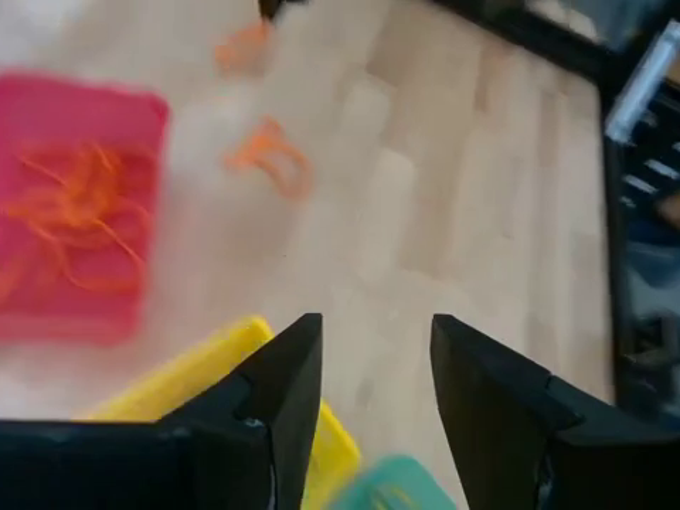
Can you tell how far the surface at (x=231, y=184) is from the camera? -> The distance from the camera to the surface at (x=231, y=184) is 0.405 meters.
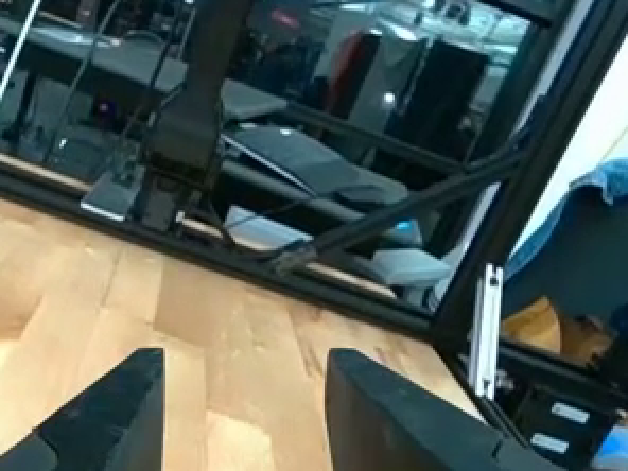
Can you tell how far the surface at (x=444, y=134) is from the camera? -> The distance from the camera to the surface at (x=444, y=134) is 3.949 meters.
